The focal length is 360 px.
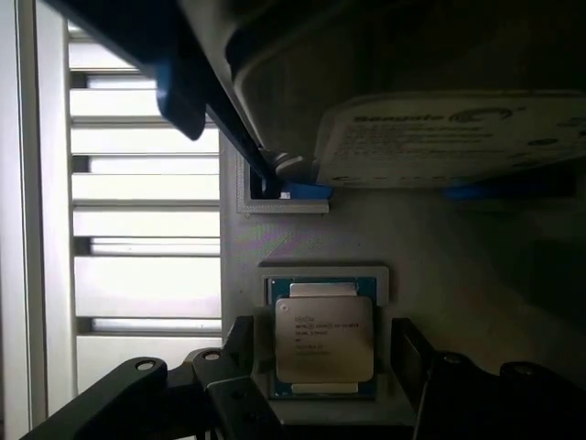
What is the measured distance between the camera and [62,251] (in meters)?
0.177

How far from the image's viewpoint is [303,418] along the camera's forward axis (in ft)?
0.543

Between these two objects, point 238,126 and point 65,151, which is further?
point 65,151

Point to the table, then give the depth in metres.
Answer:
(147, 238), 0.176 metres

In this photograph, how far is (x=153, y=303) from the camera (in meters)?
0.177

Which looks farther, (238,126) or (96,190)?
(96,190)

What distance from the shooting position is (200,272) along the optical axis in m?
0.175

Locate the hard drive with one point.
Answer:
(449, 137)

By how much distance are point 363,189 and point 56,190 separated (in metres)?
0.149

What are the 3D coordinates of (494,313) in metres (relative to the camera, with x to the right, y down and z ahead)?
(0.093, 0.041, 0.164)

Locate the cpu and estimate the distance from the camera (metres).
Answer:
(322, 338), 0.155 metres

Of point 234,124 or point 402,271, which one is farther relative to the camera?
point 402,271

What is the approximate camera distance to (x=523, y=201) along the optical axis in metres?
0.147

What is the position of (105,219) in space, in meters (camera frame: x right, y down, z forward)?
(-0.092, -0.002, 0.176)

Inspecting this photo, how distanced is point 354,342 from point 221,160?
10.1 centimetres

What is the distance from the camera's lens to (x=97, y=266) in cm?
17.7

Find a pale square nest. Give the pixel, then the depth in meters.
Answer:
(325, 273), 0.158 meters

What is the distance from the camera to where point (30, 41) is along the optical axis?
17.4 centimetres

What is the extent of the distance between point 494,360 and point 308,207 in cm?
11.8

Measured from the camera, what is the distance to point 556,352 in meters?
0.164

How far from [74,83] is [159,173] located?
0.200ft
